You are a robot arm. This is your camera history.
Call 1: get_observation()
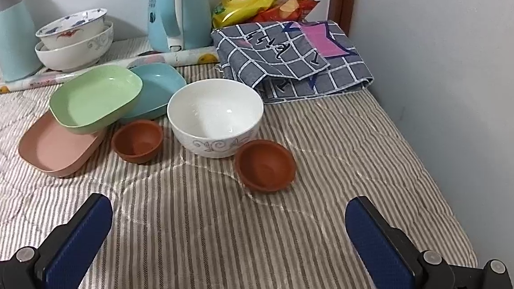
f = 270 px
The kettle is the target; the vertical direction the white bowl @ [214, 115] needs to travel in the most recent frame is up.
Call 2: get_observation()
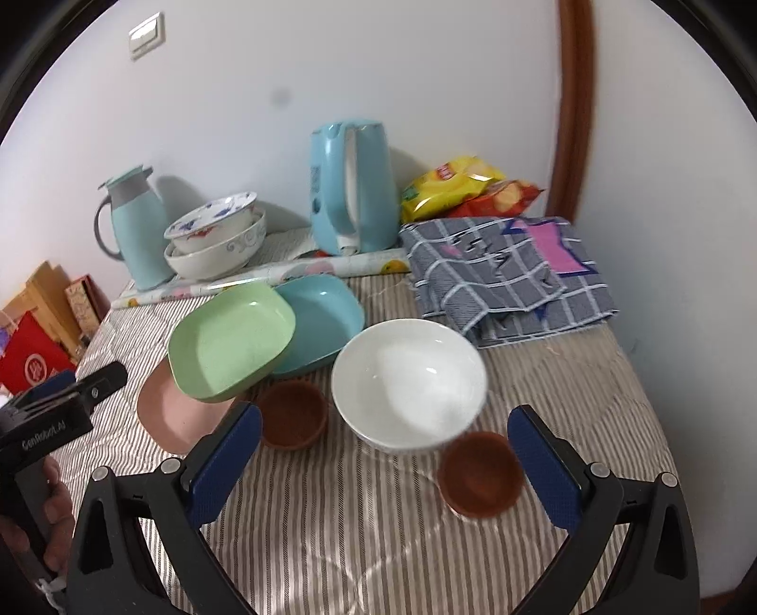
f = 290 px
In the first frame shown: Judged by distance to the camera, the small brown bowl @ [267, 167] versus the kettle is closer.
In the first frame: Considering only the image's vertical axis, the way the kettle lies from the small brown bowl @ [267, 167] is up.
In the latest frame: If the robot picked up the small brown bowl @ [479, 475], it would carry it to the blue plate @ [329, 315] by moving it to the left in the frame.
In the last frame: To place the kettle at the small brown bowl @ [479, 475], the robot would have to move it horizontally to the right in the image.
